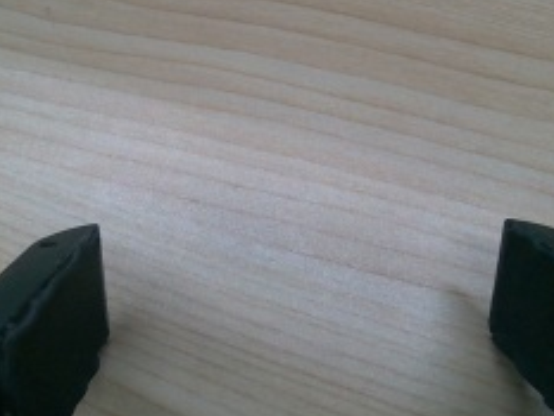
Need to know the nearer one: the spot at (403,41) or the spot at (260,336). Looking at the spot at (403,41) and the spot at (260,336), what sits nearer the lens is the spot at (260,336).
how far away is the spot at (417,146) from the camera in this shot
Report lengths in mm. By my estimate, the spot at (417,146) is 130 mm from the camera.
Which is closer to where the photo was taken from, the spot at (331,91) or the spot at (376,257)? Measured from the camera, the closer of the spot at (331,91) and the spot at (376,257) is the spot at (376,257).
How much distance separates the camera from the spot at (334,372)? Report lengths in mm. The distance between the lens and the spot at (334,372) is 102 mm.
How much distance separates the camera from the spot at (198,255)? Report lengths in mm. The camera's distance to the spot at (198,255) comes out to 113 mm.
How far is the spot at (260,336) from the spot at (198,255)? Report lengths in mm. A straight line from the spot at (260,336) to the spot at (198,255) would be 22 mm long.
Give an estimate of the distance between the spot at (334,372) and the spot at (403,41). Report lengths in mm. The segment joining the spot at (334,372) and the spot at (403,41) has a length of 96 mm.
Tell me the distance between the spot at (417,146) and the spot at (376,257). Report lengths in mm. The spot at (417,146) and the spot at (376,257) are 33 mm apart.
